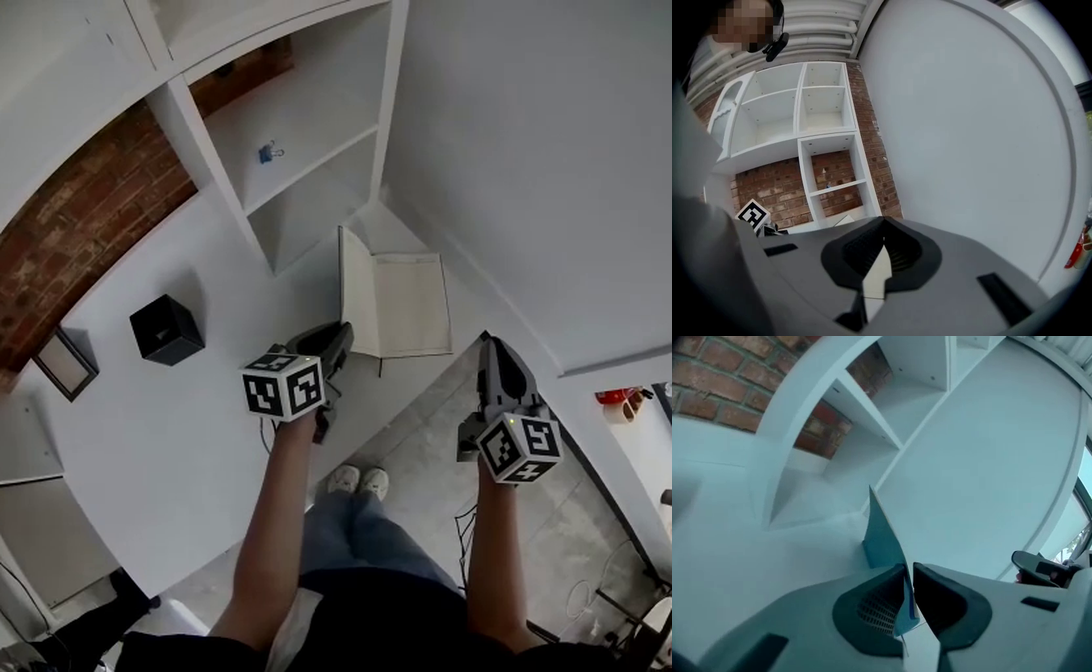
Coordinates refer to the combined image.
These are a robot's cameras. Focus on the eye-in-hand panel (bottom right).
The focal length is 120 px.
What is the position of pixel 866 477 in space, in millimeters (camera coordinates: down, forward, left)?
(-83, 379, 49)

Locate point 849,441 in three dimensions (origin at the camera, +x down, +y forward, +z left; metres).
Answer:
(-0.215, 0.406, 0.115)

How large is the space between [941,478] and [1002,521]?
39.2cm

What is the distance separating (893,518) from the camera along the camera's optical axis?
0.70 meters

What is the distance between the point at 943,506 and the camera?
57.9 centimetres

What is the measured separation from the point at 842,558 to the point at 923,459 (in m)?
0.60

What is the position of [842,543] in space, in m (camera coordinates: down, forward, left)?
(0.082, 0.255, 0.084)

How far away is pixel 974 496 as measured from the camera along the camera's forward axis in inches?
20.01

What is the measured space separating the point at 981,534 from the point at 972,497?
20.3cm

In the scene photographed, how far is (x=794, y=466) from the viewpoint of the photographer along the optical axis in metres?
0.36

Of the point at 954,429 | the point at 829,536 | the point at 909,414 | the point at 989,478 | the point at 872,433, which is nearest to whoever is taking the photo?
the point at 829,536

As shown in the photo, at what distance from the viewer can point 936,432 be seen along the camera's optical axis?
578 mm

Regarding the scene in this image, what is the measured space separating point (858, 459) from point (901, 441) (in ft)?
0.48

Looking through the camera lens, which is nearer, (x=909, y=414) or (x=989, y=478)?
(x=909, y=414)

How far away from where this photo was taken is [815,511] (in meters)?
0.28

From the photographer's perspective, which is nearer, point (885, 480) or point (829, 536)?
point (829, 536)

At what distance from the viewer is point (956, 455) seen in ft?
1.77

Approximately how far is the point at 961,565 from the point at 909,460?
64.7cm

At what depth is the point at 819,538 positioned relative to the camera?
227 mm

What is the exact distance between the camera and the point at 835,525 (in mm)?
289

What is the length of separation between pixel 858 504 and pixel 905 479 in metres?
0.36

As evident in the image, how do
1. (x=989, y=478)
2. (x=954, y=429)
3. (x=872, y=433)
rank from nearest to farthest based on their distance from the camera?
1. (x=872, y=433)
2. (x=989, y=478)
3. (x=954, y=429)

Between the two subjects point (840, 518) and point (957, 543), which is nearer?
point (840, 518)
